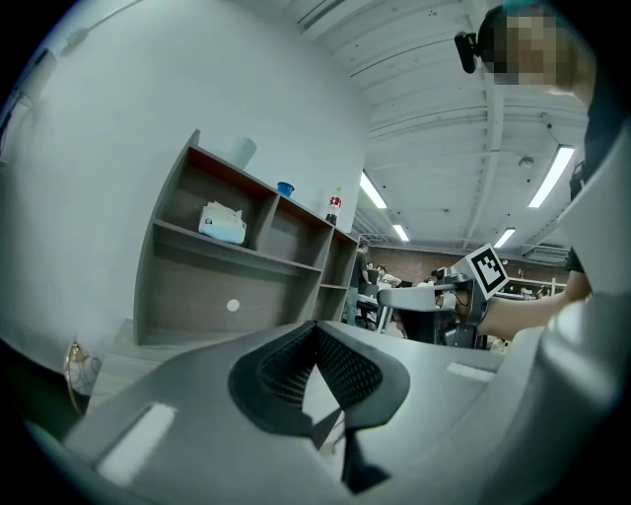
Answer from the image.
Operator: What is the distance between the pack near 222,224 and the spot at pixel 293,118, measured point to point? Roughly is fine.
Robot: 26 inches
Operator: which one is more distant the pack near 222,224 or the spot at pixel 330,296
Robot: the spot at pixel 330,296
Operator: quick q: the spot at pixel 445,297 under 5 inches from the cam? (yes/no)
Robot: no
